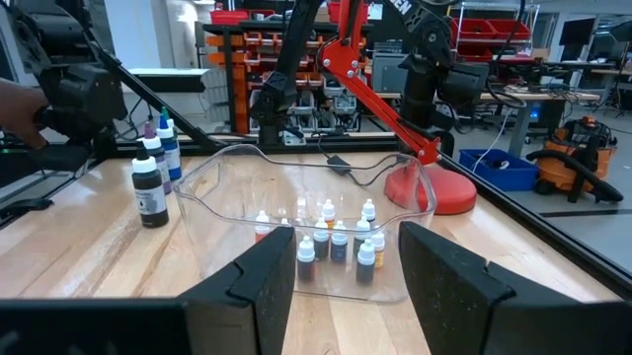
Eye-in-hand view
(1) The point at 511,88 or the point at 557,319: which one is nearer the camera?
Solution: point at 557,319
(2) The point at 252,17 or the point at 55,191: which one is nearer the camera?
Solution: point at 55,191
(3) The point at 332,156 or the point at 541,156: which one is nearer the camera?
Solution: point at 332,156
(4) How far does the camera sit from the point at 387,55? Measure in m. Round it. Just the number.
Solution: 2.4
